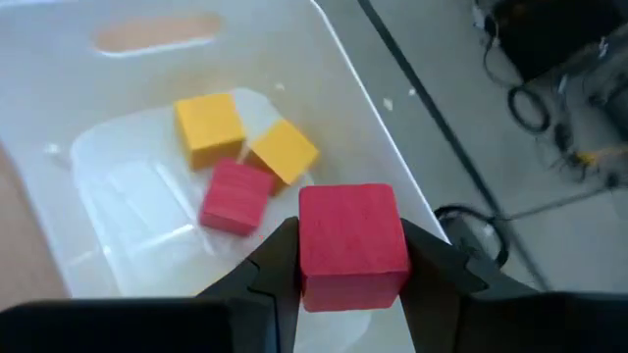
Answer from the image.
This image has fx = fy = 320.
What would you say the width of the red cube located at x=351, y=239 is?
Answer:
~2.9 centimeters
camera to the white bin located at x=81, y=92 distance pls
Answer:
~14.9 centimeters
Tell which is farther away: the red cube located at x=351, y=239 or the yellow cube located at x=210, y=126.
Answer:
The yellow cube
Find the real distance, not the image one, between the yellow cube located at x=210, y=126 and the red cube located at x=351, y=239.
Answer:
~11.2 centimeters
